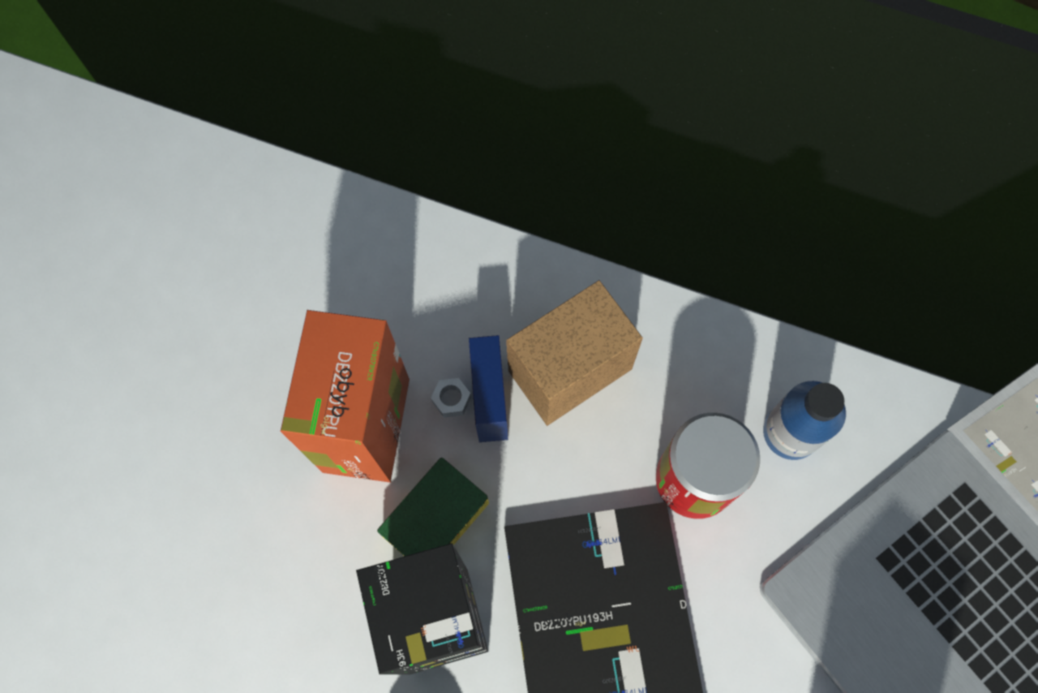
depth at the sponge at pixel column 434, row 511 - 899 millimeters
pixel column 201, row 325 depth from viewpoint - 991 millimeters
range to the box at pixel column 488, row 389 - 895 millimeters
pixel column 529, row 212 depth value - 1673 millimeters
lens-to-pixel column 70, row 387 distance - 973 millimeters
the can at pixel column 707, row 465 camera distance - 834 millimeters
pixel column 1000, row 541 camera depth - 909 millimeters
